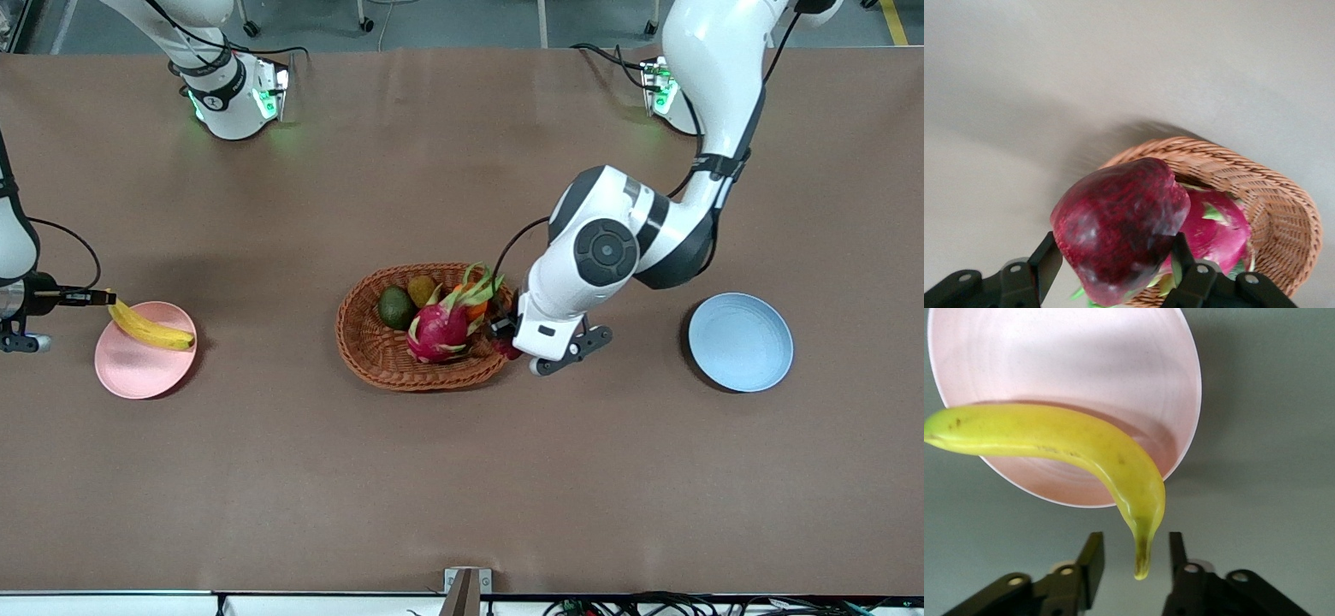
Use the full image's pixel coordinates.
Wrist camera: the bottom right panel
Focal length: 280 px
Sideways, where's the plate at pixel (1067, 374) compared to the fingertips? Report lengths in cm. Left: 5.3 cm.
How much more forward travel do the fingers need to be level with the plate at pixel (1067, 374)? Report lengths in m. Approx. 0.056 m.
